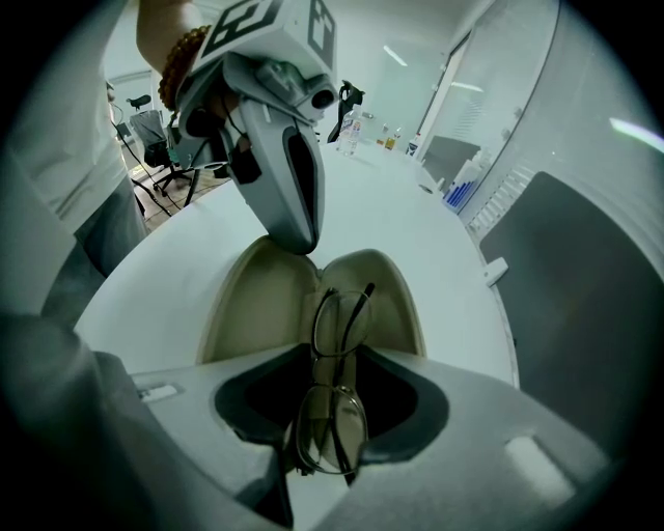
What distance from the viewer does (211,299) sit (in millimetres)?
124

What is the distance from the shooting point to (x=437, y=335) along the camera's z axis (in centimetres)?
15.5

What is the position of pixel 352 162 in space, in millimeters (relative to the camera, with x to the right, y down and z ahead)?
(69, -354, 480)

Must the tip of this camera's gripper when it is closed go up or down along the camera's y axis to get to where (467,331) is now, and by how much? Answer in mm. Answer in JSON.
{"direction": "down", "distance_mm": 37}

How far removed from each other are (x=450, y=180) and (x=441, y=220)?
0.31 m

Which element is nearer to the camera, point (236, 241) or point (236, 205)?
point (236, 241)

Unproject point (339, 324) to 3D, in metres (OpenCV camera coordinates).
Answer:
(0.006, 0.047, 0.120)

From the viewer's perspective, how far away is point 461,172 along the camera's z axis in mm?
381

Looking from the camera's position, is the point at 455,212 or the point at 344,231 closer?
the point at 344,231

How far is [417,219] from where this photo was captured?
0.32 meters

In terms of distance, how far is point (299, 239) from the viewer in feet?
0.33

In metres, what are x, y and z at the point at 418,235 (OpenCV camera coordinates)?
(0.167, -0.056, 0.277)

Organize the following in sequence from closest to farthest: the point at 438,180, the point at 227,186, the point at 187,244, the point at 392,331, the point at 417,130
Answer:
the point at 392,331
the point at 187,244
the point at 227,186
the point at 438,180
the point at 417,130

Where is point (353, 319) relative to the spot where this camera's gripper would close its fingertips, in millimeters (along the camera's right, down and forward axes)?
(23, -10, 11)

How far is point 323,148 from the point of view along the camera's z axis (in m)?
0.53

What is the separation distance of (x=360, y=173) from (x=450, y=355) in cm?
47.0

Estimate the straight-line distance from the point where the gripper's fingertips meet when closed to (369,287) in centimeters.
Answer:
5.3

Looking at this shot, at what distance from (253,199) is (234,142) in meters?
0.04

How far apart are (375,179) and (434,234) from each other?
235 millimetres

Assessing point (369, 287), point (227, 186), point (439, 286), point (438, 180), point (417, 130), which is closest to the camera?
point (369, 287)

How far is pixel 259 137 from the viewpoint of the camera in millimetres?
60

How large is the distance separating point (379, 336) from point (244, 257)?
0.11 meters

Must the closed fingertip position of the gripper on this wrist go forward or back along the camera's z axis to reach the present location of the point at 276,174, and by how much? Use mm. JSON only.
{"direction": "back", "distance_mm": 33}

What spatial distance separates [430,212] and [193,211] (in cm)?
51.7

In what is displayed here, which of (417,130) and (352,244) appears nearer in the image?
(352,244)

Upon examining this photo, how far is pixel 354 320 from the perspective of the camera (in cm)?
11.7

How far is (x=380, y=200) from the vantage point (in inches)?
12.99
